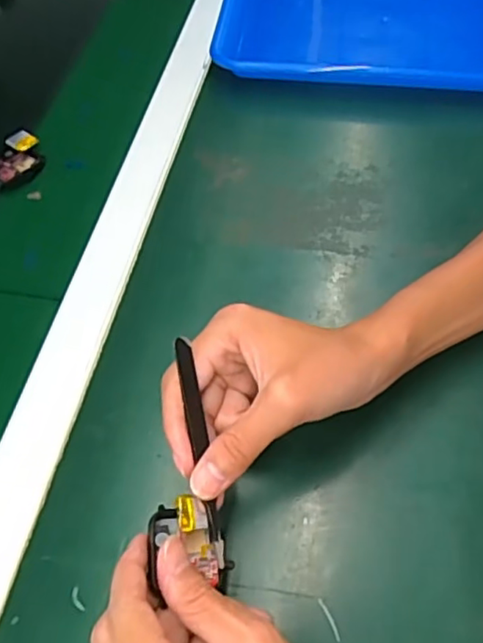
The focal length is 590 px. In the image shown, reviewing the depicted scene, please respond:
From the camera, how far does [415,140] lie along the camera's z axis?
50.9 cm

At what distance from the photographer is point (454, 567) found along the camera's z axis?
1.070 feet

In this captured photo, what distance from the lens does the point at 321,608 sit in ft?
1.061

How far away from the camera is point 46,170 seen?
51.8 centimetres

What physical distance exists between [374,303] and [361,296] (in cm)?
1.1

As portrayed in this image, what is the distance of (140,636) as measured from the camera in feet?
0.841

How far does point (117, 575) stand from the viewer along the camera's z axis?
286 mm

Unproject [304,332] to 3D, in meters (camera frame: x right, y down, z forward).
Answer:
(0.036, 0.006, 0.327)

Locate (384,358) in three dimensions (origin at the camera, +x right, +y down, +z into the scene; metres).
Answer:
(0.081, 0.021, 0.325)

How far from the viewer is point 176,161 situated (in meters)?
0.512

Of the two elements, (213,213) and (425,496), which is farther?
(213,213)

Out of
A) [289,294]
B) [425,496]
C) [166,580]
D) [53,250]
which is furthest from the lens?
[53,250]

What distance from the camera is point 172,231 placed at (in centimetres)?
46.2

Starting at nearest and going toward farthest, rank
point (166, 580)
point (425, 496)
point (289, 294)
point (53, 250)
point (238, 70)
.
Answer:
point (166, 580) < point (425, 496) < point (289, 294) < point (53, 250) < point (238, 70)

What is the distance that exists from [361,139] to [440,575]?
36.1 cm

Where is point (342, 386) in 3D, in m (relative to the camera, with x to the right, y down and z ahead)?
(0.054, 0.034, 0.308)

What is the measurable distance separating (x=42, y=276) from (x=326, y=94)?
309 millimetres

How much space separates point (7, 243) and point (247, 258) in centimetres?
19.3

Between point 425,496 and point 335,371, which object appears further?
point 425,496

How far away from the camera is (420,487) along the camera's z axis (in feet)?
1.145

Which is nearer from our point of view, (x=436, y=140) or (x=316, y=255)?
(x=316, y=255)

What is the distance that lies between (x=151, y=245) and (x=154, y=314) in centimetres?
6.1

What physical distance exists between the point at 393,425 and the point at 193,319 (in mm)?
157
